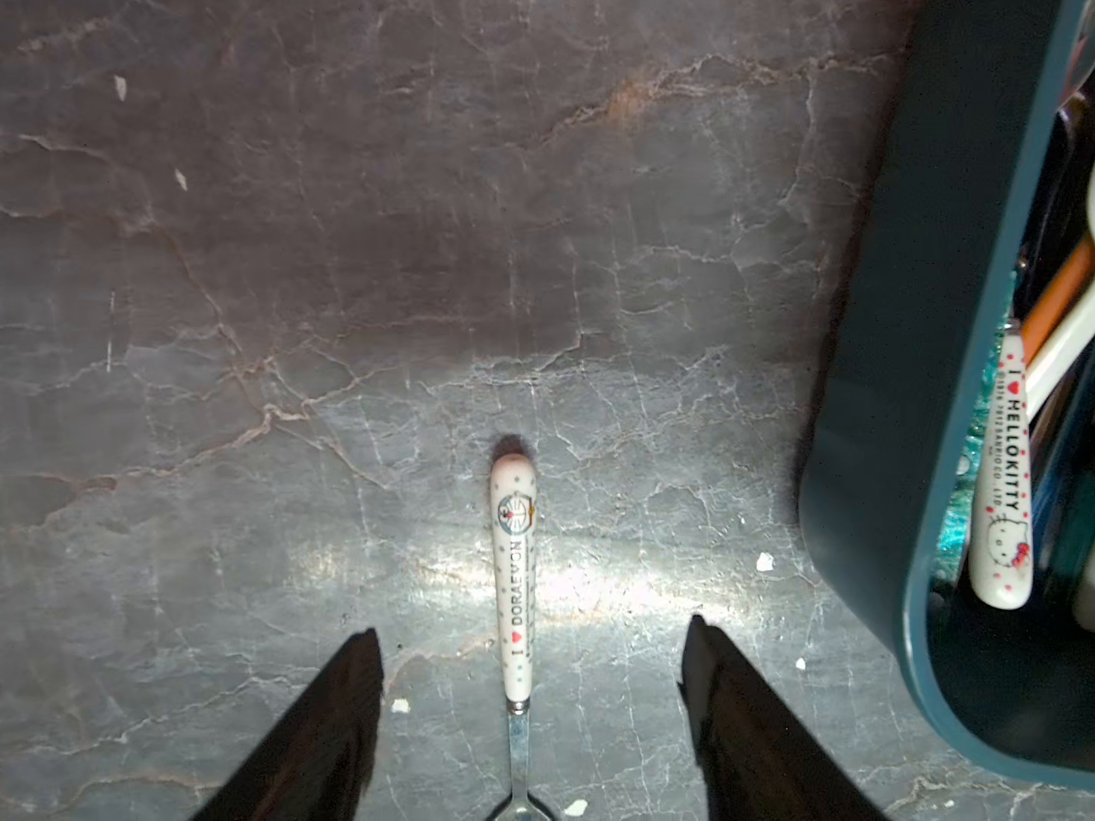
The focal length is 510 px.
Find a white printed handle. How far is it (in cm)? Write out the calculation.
Position in the image: (513, 473)
Opposite edges: (512, 453), (512, 706)
Apparent size = 706 - 453 = 253 px
Real size ≈ 8.6 cm
Distance from the camera = focal length · real size / apparent size = 510 · 8.6 / 253 = 17.3 cm
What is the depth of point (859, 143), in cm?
17.1
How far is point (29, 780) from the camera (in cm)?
17.5
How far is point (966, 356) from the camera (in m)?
0.113
